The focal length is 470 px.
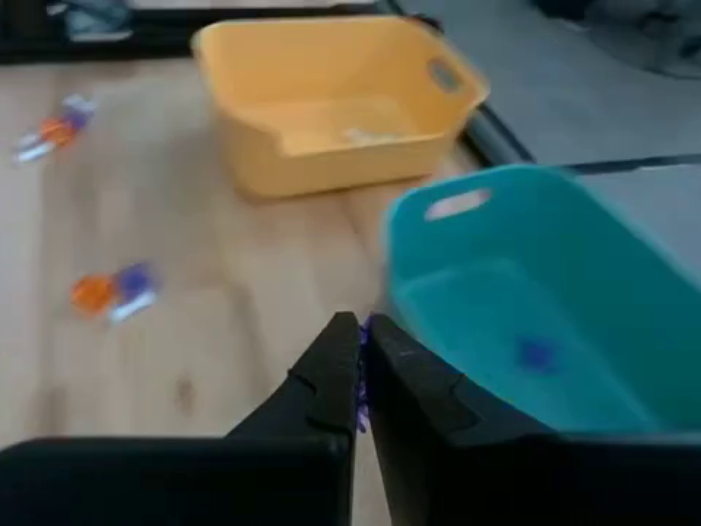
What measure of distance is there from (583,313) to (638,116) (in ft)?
8.374

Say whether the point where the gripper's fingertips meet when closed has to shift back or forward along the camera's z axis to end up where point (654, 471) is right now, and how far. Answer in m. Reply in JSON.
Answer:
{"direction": "back", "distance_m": 0.073}

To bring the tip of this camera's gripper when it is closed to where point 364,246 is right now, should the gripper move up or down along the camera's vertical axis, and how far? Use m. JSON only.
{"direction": "up", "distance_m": 0.030}

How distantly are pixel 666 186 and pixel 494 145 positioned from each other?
1.980 metres

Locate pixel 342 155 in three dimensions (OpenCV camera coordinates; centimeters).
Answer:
(-0.6, -7.7, 34.0)

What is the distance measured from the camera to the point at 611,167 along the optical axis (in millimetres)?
2049

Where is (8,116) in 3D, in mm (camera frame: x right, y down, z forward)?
(-288, -124, 377)

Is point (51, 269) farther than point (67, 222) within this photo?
No

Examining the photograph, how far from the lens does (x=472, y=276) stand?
33.7 centimetres

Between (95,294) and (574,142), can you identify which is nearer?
(95,294)

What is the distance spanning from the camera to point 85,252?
0.986 ft

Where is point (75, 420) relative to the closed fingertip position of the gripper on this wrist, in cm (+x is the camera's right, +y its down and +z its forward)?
(-14.5, 6.2, 12.3)

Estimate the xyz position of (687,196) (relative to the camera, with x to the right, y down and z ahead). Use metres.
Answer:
(1.357, -0.269, 1.976)

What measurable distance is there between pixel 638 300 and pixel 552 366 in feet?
0.204

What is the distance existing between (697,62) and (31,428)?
12.244 feet

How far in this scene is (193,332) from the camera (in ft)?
0.907

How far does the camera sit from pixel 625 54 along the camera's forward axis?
2.888 metres

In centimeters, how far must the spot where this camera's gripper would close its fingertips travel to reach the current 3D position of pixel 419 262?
21.1

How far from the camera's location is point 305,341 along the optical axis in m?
0.286

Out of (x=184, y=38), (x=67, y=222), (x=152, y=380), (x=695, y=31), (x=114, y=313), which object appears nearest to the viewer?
(x=152, y=380)

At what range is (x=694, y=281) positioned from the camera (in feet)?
0.856

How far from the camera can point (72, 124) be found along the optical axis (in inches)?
14.94

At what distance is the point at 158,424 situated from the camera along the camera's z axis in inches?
9.40

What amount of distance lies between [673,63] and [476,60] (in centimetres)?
128.8

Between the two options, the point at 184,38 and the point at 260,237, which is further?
the point at 184,38

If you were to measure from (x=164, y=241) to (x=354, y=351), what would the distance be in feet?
0.880

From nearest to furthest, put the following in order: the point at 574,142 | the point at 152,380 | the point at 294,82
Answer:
the point at 152,380, the point at 294,82, the point at 574,142
